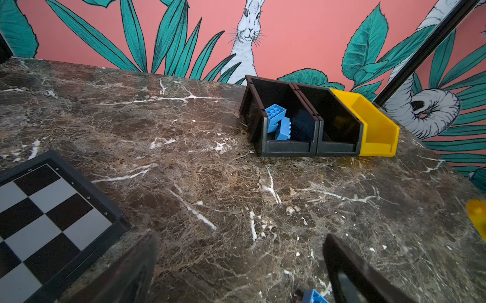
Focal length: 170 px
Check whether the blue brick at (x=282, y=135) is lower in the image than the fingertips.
No.
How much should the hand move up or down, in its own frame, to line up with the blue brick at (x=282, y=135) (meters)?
Go 0.051 meters down.
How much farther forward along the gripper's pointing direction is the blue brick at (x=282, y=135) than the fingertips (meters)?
0.263 meters more.
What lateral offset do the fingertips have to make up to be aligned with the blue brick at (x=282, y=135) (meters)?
Roughly 0.096 meters to the right.
